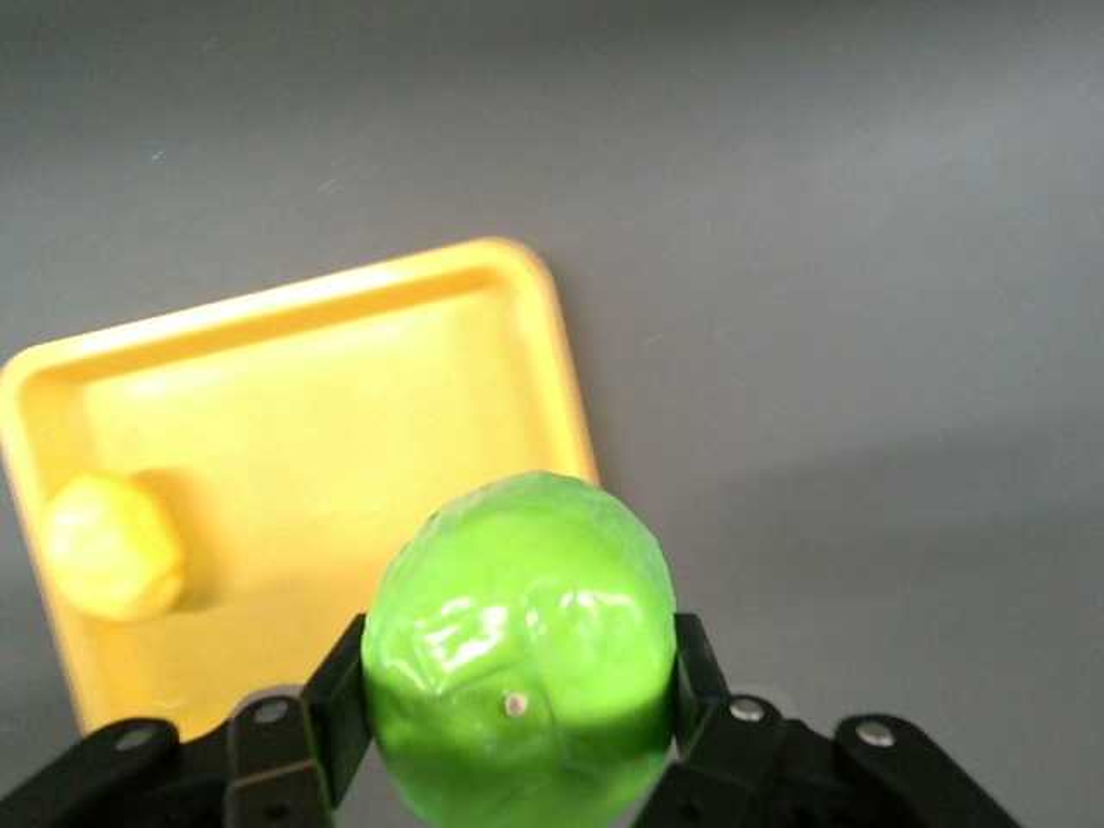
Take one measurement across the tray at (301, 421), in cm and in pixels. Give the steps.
True size ≈ 32.3 cm
Edge pixels: (35, 561), (585, 427)
Apparent size = √((585 − 35)² + (561 − 427)²) = 566 px
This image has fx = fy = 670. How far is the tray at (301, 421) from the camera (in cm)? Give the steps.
Distance = focal length × true size / apparent size = 670 × 32.3 / 566 = 38.2 cm
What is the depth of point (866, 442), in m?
0.403
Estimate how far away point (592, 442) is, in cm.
40.8
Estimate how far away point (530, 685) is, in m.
0.127
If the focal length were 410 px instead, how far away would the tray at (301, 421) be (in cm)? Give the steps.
Distance = focal length × true size / apparent size = 410 × 32.3 / 566 = 23.4 cm
